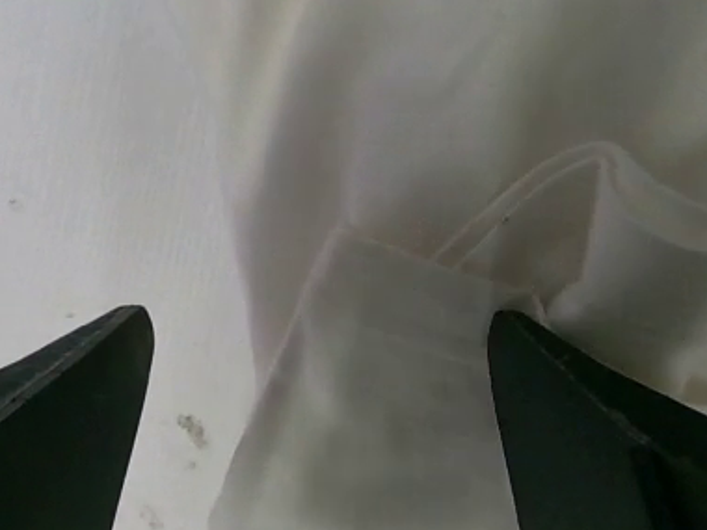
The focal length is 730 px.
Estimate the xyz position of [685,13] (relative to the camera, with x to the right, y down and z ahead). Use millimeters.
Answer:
(75, -57, 162)

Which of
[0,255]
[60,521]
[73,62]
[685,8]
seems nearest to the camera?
[60,521]

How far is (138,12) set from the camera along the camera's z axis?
202mm

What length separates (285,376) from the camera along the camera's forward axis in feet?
0.575

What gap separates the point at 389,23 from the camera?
6.93 inches

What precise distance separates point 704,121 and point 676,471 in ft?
0.387

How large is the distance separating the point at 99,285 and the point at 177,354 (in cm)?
3.3

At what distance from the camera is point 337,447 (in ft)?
0.567

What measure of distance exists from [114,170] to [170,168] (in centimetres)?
1.9

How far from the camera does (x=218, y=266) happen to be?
0.213 m

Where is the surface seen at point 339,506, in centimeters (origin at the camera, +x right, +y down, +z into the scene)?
(-0.3, 5.8, 17.8)

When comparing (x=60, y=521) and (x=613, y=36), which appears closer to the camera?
(x=60, y=521)

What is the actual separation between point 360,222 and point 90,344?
0.084 metres

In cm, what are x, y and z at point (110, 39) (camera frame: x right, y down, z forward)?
(-7.0, -6.5, 20.6)

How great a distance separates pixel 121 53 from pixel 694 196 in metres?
0.157

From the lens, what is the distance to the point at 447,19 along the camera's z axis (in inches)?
6.76

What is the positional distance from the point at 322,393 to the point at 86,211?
0.101 meters

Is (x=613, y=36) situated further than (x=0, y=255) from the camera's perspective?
No

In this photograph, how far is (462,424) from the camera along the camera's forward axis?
0.163 m

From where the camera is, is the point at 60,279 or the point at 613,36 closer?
the point at 613,36

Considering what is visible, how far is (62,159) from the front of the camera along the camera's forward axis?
21.9cm

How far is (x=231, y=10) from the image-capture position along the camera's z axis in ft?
0.632

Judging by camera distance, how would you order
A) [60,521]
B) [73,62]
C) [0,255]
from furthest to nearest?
[0,255], [73,62], [60,521]
